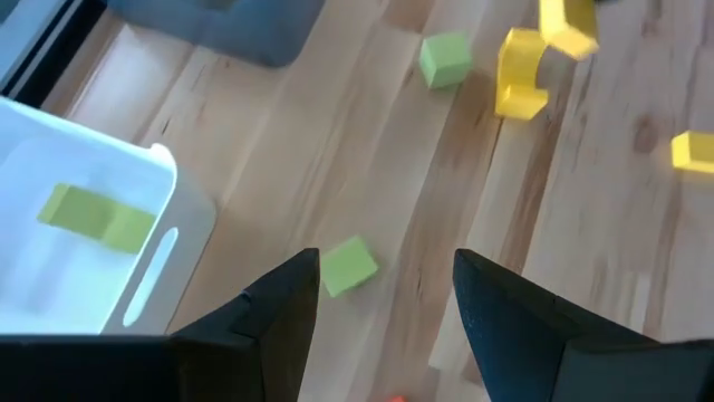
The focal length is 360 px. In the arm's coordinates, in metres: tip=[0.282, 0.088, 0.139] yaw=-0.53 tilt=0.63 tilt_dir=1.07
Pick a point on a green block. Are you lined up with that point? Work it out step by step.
Green block: at (348, 265)
Going straight down, the gripper lands at: (380, 292)
Gap right in the image: about -0.022 m
Gap up in the image: about 0.017 m
Image right, in the arm's axes = (cos(yaw), sin(yaw)) = (cos(-0.53), sin(-0.53)) = (0.863, -0.506)
Image up, in the arm's axes = (-sin(yaw), cos(yaw)) = (0.506, 0.863)
Move = gap right * image right + gap up * image up = -0.022 * (0.863, -0.506) + 0.017 * (0.506, 0.863) = (-0.010, 0.026) m
Goal = tip + move = (0.282, 0.088) + (-0.010, 0.026) = (0.272, 0.114) m
Length of the move = sqrt((-0.010)^2 + 0.026^2) = 0.028 m
Lined up (within 0.02 m)? 0.028 >= 0.02, so no
